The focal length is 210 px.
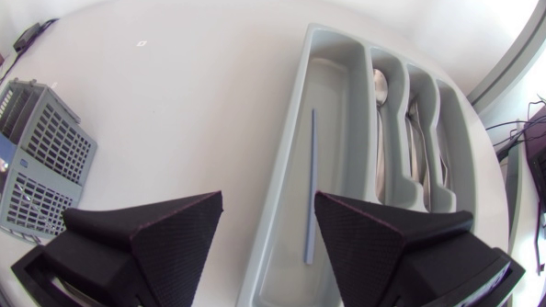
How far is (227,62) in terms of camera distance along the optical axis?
0.917 feet

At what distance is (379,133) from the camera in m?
0.247

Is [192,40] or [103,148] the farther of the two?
[192,40]

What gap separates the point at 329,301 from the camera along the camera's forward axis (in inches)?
5.85

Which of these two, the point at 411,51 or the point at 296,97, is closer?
the point at 296,97

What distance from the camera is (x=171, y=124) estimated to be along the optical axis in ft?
0.747

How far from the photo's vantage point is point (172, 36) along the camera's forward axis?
299 mm

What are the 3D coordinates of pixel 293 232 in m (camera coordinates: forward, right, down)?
(0.192, 0.020, 0.076)

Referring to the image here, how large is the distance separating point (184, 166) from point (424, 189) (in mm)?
292

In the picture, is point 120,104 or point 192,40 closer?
point 120,104

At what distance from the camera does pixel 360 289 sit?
6.4cm

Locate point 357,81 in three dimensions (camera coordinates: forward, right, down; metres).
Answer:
(0.248, 0.111, -0.094)

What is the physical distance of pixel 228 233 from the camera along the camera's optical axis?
0.187 m

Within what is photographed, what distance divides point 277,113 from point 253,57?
109mm

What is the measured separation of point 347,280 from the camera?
0.243ft

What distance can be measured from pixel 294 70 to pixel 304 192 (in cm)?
17.7

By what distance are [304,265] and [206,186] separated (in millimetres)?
125

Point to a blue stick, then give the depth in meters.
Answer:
[311,186], 0.214 meters
